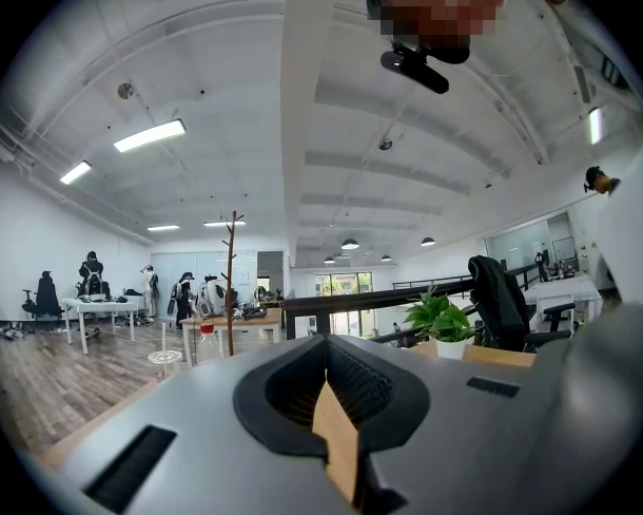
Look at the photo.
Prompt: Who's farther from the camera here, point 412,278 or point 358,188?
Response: point 412,278

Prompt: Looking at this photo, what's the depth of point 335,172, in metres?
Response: 3.40 metres

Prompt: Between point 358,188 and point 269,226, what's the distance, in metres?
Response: 3.08 metres

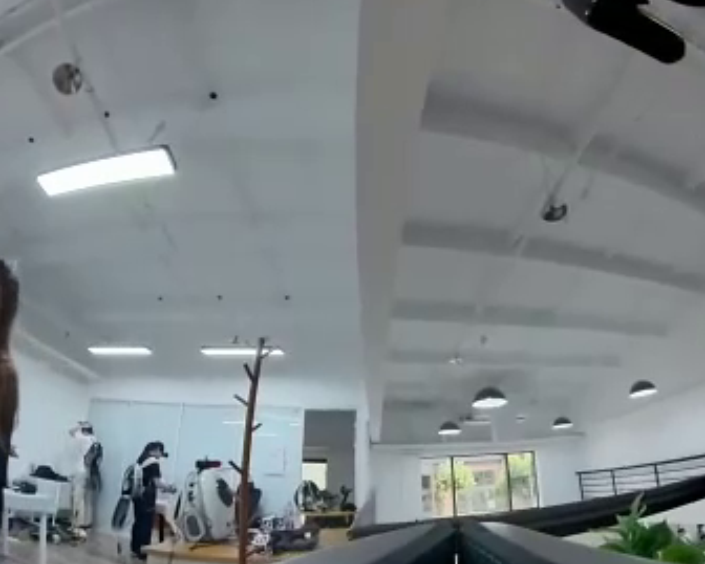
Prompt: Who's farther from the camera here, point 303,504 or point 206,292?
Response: point 206,292

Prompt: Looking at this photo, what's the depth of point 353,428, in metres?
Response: 4.97 metres

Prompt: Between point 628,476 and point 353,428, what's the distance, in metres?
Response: 5.51 metres

